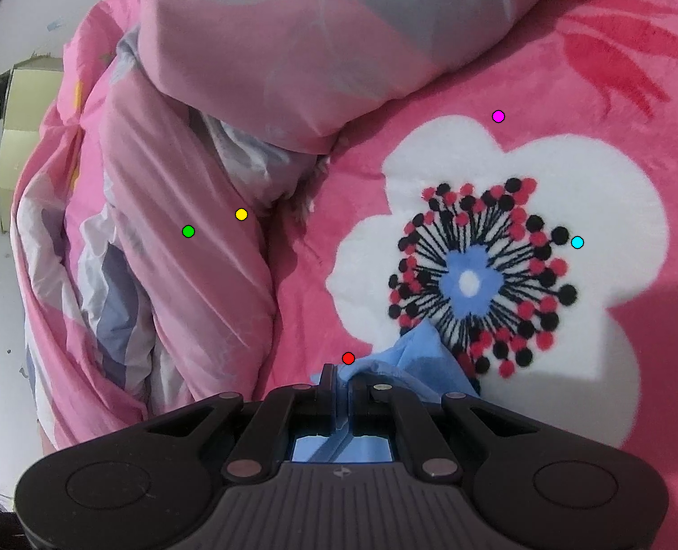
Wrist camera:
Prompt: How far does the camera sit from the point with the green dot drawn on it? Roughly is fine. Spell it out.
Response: Twenty-eight centimetres.

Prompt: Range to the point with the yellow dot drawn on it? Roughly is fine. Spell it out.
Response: Thirty-one centimetres.

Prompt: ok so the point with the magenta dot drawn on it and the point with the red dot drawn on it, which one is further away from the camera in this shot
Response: The point with the red dot drawn on it.

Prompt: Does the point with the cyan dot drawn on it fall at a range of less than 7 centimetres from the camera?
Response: No.

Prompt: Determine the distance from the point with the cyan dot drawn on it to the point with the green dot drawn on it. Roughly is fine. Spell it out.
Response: Twenty-nine centimetres.

